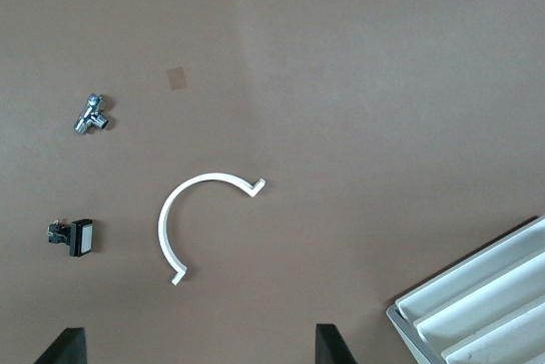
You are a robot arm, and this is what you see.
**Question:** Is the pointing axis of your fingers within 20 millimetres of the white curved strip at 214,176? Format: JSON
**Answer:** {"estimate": false}

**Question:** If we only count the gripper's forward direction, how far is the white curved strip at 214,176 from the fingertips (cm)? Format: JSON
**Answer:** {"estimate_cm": 39.9}

